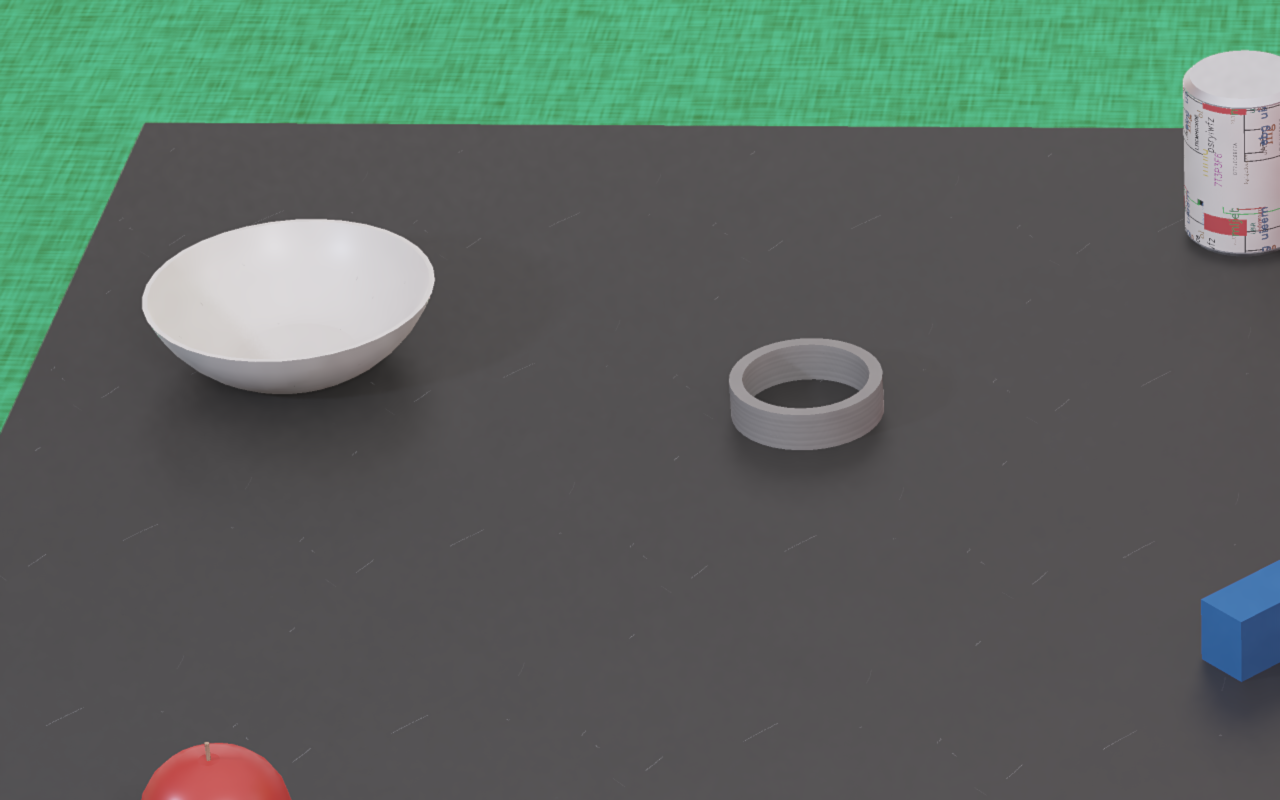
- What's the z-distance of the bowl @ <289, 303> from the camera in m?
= 3.32
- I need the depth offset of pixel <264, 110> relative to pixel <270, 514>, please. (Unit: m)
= 2.26
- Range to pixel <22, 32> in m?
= 5.57
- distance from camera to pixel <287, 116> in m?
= 5.36
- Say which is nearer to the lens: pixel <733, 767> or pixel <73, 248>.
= pixel <733, 767>
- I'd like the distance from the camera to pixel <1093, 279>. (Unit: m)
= 3.30
